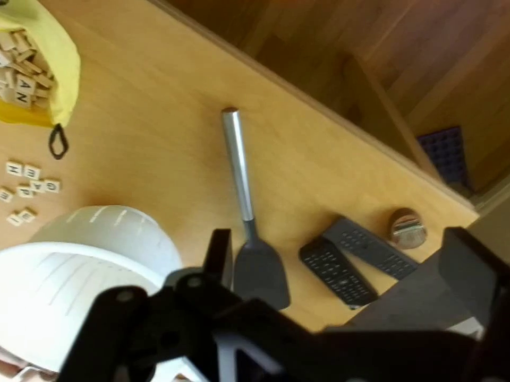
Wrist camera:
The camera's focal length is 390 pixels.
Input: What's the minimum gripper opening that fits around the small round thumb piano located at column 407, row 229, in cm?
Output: 5.3 cm
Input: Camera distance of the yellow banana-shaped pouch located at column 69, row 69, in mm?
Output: 419 mm
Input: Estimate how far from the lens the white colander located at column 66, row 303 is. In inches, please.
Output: 22.8 in
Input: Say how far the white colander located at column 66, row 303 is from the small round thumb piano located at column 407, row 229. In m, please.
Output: 0.516 m
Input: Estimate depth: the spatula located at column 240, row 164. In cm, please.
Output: 50.6 cm
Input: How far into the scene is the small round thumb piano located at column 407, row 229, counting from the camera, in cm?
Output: 57.4 cm
